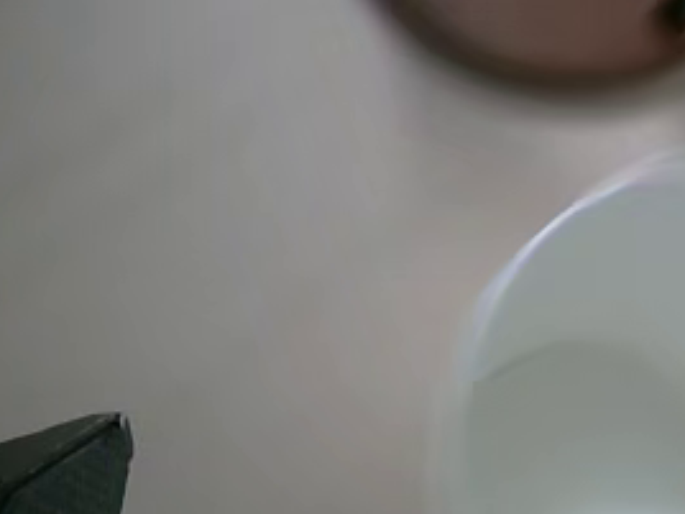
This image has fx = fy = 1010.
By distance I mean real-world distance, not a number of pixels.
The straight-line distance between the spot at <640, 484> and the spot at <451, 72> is 9.8 cm.
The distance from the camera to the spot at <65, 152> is 22.3 cm.
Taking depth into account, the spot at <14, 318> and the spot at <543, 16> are 13.1 cm apart.
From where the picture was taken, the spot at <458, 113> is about 22.5 cm away.
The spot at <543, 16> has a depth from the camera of 22.6 cm.
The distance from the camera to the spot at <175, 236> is 21.8 cm.
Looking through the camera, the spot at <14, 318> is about 21.4 cm away.
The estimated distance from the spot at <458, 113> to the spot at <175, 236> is 6.7 cm.
